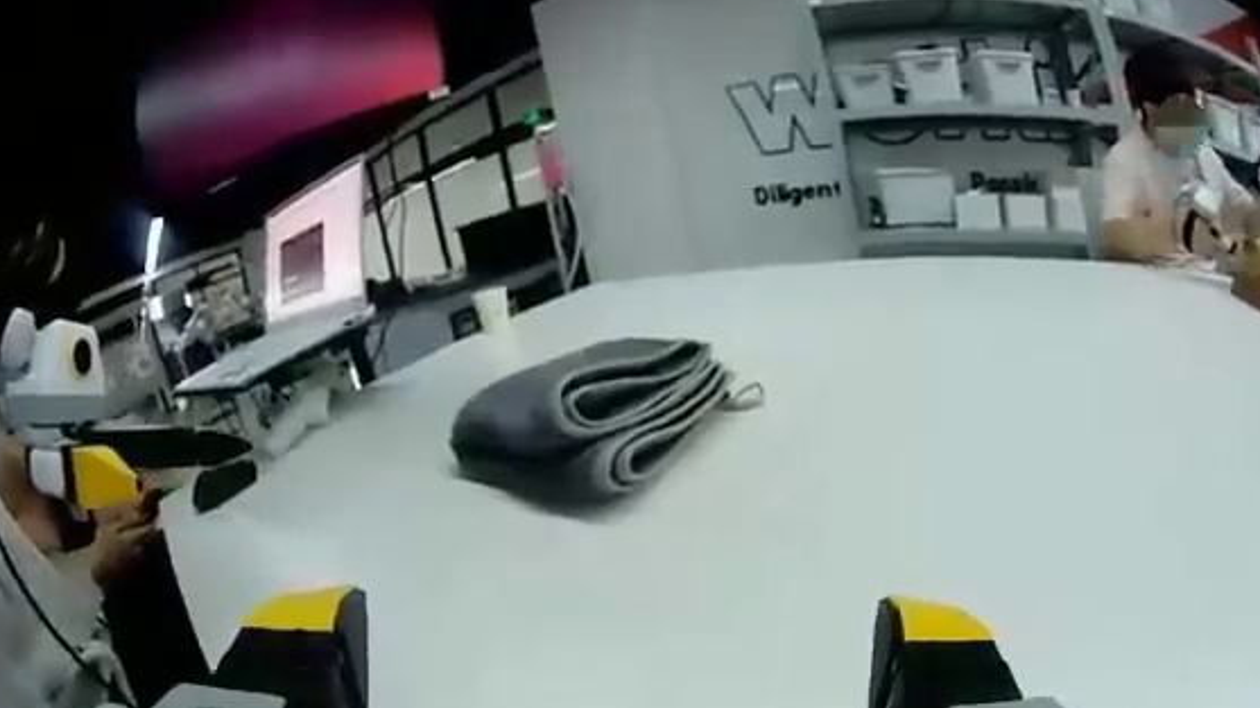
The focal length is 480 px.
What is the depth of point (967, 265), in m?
0.73
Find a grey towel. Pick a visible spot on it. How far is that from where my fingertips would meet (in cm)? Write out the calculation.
Where the fingertips would meet: pixel (646, 574), depth: about 12.8 cm
Grey towel: pixel (582, 428), depth: about 29.3 cm
Forward = object depth - fingertip depth = 29.3 - 12.8 = 16.5 cm
Right of the fingertips: about -2.6 cm
Down from the fingertips: about -2.5 cm
Straight-line distance = sqrt(forward^2 + right^2 + down^2) = sqrt(16.5^2 + (-2.6)^2 + (-2.5)^2) = 16.9 cm
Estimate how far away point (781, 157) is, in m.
2.44
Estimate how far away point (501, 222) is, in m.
3.60
